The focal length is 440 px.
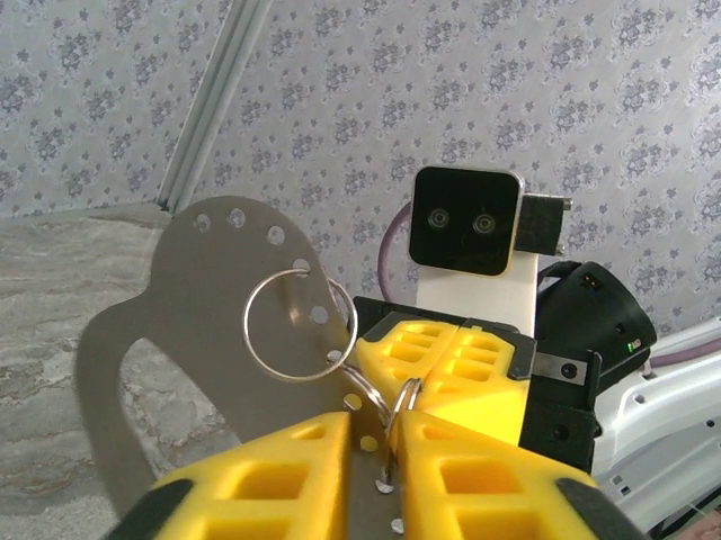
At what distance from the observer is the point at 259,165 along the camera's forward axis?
813mm

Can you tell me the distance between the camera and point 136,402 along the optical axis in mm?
459

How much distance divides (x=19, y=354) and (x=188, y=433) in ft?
0.599

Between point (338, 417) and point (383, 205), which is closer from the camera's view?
point (338, 417)

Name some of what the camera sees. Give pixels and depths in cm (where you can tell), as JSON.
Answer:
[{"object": "wallpaper", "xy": [451, 90], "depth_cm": 67.8}, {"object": "grey perforated metal plate", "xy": [214, 304]}, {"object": "keyring", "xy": [249, 330]}]

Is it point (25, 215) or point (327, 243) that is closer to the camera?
point (25, 215)

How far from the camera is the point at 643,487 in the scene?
38.5 cm

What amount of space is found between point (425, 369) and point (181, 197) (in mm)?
861

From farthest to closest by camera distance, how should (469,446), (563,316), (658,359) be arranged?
(658,359) > (563,316) > (469,446)

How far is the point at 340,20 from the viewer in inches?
27.83

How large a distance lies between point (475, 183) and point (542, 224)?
0.105ft

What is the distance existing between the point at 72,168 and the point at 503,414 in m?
0.743

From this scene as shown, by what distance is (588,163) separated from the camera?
640 millimetres

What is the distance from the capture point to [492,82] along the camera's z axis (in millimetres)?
657

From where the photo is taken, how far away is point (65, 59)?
55.1cm

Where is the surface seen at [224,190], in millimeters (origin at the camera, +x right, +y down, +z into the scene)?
(-272, -154, 850)

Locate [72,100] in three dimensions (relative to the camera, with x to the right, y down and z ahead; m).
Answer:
(-0.396, -0.230, 0.591)

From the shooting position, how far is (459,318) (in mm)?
175
